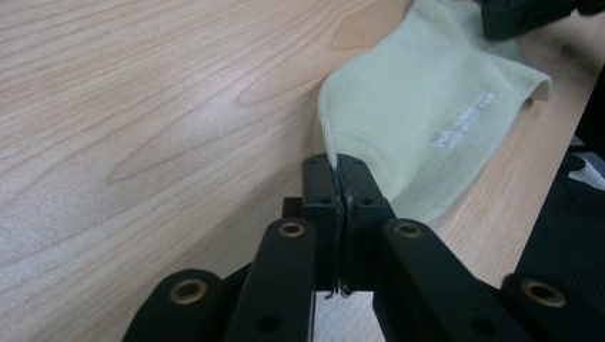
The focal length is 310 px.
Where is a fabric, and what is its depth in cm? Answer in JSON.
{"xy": [421, 103], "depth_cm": 14.1}
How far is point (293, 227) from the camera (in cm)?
7.2
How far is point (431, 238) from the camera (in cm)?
6.6
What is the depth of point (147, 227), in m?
0.090
